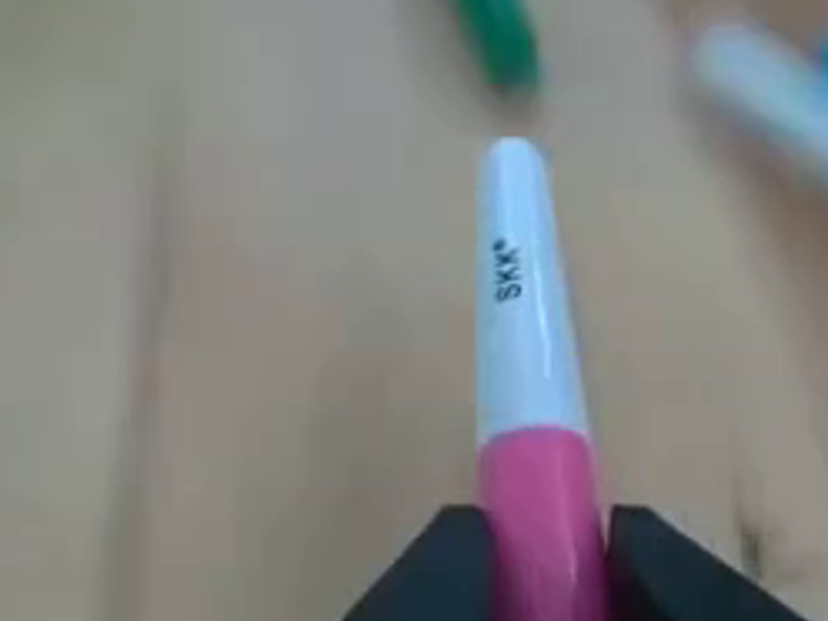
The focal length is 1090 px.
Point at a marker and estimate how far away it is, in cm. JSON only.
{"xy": [549, 579], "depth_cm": 9.6}
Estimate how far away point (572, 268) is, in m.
0.16
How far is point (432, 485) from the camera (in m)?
0.13
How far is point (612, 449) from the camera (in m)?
0.14
